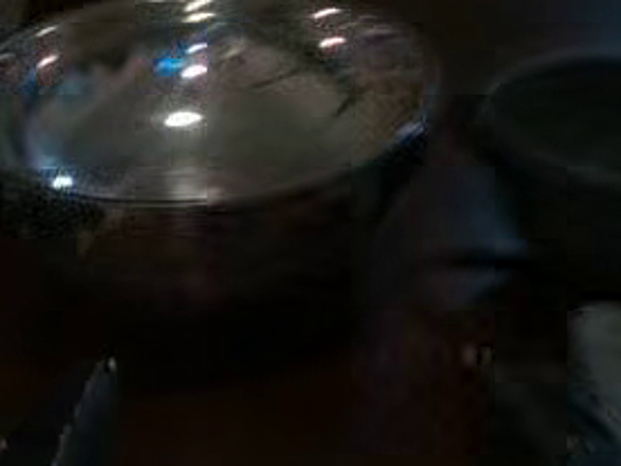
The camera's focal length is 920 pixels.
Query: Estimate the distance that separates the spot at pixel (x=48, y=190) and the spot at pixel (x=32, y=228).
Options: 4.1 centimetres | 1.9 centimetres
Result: 1.9 centimetres
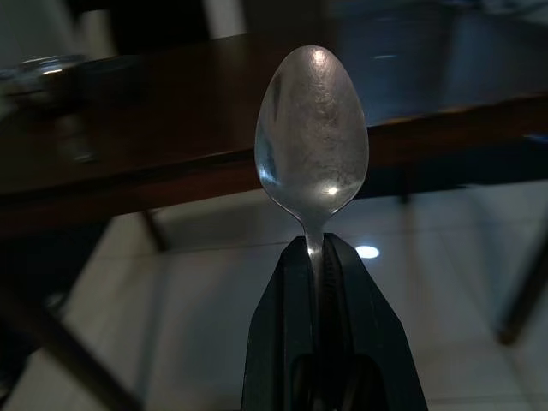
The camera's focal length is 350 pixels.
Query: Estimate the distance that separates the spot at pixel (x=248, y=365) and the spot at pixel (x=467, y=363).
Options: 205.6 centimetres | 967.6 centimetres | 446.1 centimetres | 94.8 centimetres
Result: 94.8 centimetres
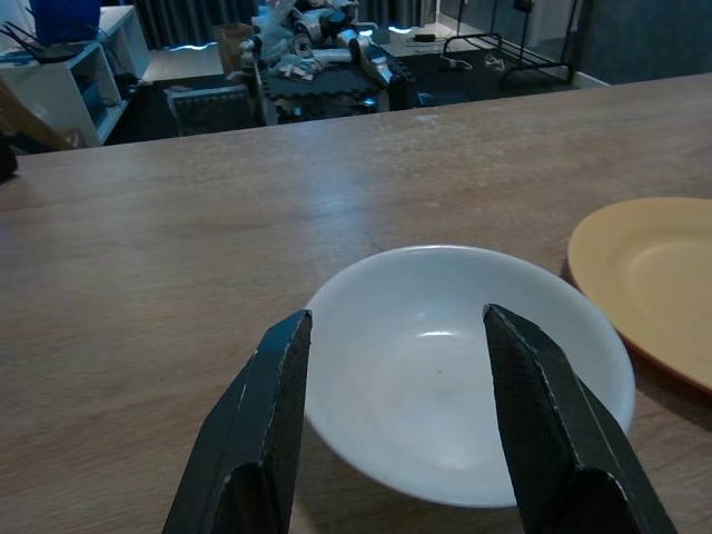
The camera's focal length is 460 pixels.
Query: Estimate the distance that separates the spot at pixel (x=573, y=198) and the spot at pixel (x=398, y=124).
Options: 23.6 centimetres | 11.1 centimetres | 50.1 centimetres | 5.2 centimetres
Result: 23.6 centimetres
